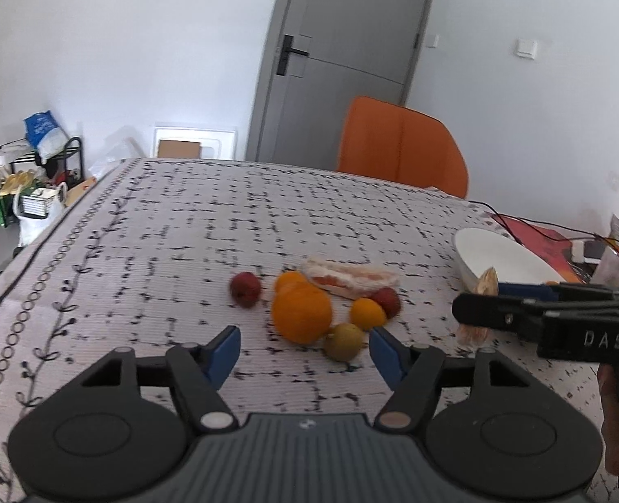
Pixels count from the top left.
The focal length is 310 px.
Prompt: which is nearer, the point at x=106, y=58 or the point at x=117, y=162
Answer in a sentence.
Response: The point at x=117, y=162 is nearer.

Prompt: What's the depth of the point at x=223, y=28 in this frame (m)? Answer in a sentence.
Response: The camera is 1.21 m from the point at x=223, y=28.

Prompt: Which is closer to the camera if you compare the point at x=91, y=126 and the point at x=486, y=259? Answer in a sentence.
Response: The nearer one is the point at x=486, y=259.

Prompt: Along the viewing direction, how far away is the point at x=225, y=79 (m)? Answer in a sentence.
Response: Its depth is about 1.38 m.

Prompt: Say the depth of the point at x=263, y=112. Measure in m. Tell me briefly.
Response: Estimated at 1.51 m.

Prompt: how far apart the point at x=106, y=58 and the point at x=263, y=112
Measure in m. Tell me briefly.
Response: About 0.98 m.

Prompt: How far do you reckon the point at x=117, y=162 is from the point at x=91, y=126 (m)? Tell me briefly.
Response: roughly 1.37 m

